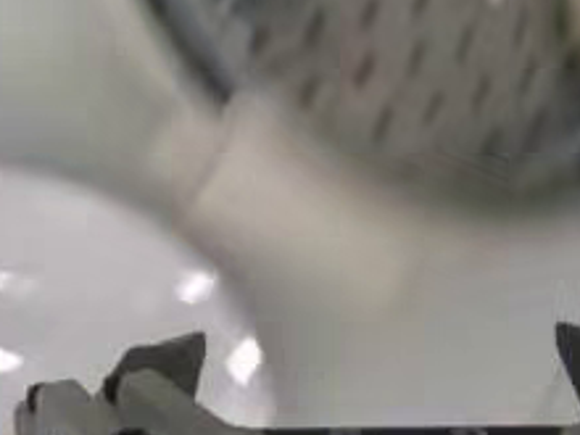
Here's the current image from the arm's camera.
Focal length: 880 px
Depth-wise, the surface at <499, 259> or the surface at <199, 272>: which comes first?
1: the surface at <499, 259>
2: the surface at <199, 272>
2
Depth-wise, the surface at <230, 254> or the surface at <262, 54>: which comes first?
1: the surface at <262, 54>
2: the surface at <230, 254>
1
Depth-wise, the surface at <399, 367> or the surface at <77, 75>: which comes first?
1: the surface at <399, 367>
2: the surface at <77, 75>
2
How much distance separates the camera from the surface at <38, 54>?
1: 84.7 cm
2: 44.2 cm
2
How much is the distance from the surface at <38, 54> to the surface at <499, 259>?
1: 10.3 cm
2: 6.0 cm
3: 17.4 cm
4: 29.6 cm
4
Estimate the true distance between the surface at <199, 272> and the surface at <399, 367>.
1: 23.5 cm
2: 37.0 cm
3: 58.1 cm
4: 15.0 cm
4
